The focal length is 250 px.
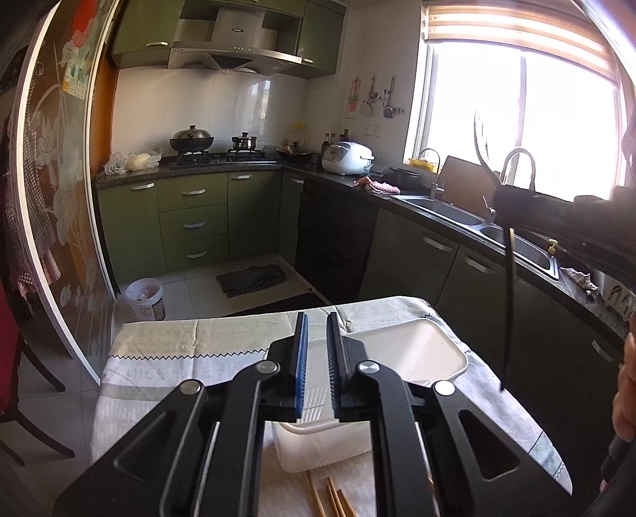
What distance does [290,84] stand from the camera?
181.5cm

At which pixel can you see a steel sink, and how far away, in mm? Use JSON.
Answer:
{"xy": [449, 206], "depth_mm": 1138}

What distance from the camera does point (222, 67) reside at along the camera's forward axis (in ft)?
4.23

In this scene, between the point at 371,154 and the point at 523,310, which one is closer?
the point at 523,310

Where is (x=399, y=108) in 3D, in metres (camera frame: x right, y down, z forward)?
(0.567, -1.036, 1.365)

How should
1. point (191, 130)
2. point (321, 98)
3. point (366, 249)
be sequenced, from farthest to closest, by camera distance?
point (321, 98) → point (191, 130) → point (366, 249)

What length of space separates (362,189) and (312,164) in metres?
0.74

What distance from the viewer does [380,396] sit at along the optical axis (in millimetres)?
64

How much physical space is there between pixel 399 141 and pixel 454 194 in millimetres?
554

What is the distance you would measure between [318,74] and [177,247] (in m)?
1.81

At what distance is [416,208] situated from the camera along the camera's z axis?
92.0 centimetres

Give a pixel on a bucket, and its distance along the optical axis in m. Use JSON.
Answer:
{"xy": [144, 299], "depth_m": 1.167}

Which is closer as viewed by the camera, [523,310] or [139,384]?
[139,384]

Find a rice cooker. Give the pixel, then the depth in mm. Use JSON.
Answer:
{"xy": [345, 158], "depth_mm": 1365}

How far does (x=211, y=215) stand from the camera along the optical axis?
148.8 cm

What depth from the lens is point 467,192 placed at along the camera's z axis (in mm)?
1109

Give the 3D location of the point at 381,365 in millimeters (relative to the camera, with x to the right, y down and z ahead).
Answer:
(23, 37, 78)

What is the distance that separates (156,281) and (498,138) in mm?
2177

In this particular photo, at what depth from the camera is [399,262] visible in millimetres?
1001

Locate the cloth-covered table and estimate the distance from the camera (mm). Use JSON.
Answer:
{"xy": [167, 349], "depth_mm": 296}

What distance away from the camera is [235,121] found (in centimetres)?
171.7

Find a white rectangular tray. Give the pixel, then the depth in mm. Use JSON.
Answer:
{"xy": [421, 349], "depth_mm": 182}
